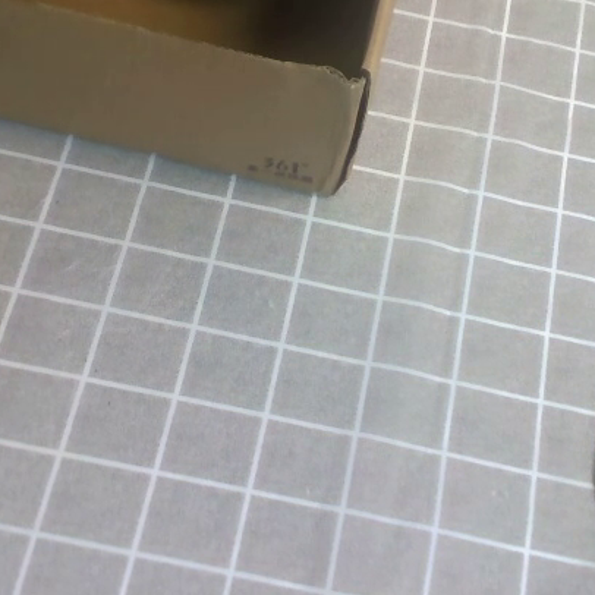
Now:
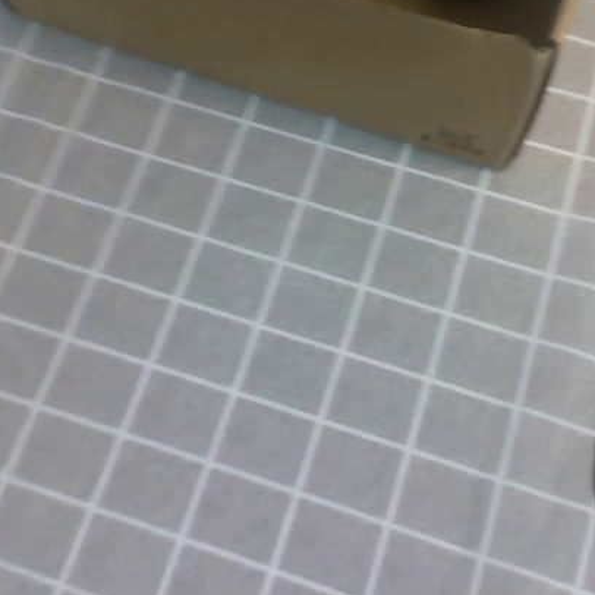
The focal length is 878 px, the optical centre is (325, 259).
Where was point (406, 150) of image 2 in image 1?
[233, 182]
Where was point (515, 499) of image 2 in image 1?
[357, 527]
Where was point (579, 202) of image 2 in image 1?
[405, 223]
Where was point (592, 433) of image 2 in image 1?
[432, 451]
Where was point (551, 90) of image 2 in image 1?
[372, 113]
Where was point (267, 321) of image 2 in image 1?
[93, 373]
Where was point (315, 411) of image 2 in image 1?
[150, 463]
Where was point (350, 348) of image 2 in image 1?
[183, 391]
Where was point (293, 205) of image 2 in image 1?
[117, 248]
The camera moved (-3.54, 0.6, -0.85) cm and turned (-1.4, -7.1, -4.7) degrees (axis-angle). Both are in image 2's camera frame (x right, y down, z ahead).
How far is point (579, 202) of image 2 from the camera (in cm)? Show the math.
Match in image 1: (405, 223)
Lens distortion: small
Without the rotation = (405, 223) rotated by (1.4, 7.1, 4.7) degrees = (520, 212)
Disparity in x = 520 - 579 = -59 px
Pixels from centre = 520 - 325 = 195 px
Depth = (focal length × move right - pixels from centre × move ahead) / disparity = (878 × (-3.54) - 195 × (-0.85)) / (-59) = (-3108.12 - (-165.75)) / (-59) = -2942.37 / (-59) = 49.9 cm
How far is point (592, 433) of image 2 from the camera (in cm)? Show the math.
Match in image 1: (432, 451)
Lens distortion: small
Without the rotation = (432, 451) rotated by (1.4, 7.1, 4.7) degrees = (528, 445)
Disparity in x = 528 - 592 = -64 px
Pixels from centre = 528 - 325 = 203 px
Depth = (focal length × move right - pixels from centre × move ahead) / disparity = (878 × (-3.54) - 203 × (-0.85)) / (-64) = (-3108.12 - (-172.55)) / (-64) = -2935.57 / (-64) = 45.9 cm
